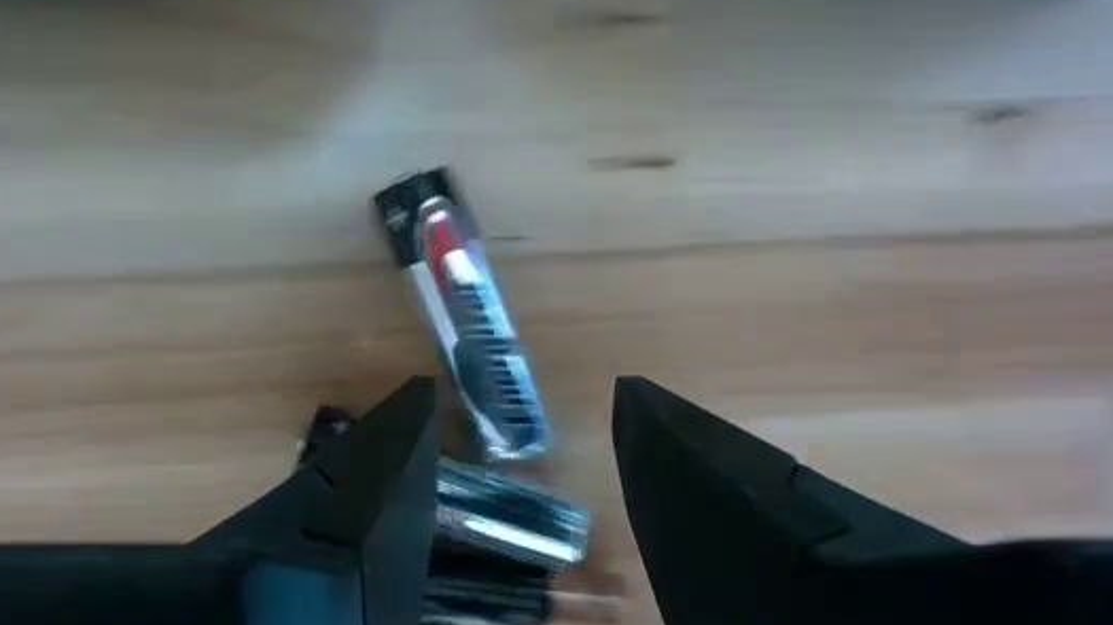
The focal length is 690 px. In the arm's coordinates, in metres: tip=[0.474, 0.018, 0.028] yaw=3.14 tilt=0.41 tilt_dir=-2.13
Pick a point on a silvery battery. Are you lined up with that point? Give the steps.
Silvery battery: pixel (471, 318)
Going straight down, the gripper lands at: (510, 402)
Gap right in the picture ~ -0.007 m
Gap up in the picture ~ 0.014 m
Picture right, in the arm's axes = (cos(yaw), sin(yaw)) = (cos(3.14), sin(3.14)) = (-1.000, 0.002)
Picture up, in the arm's axes = (-sin(yaw), cos(yaw)) = (-0.002, -1.000)
Move = gap right * picture right + gap up * picture up = -0.007 * (-1.000, 0.002) + 0.014 * (-0.002, -1.000) = (0.007, -0.014) m
Target = tip + move = (0.474, 0.018) + (0.007, -0.014) = (0.481, 0.004) m
Distance to move = sqrt(0.007**2 + (-0.014)**2) = 0.016 m
Lined up (within 0.02 m)? 0.016 < 0.02, so yes
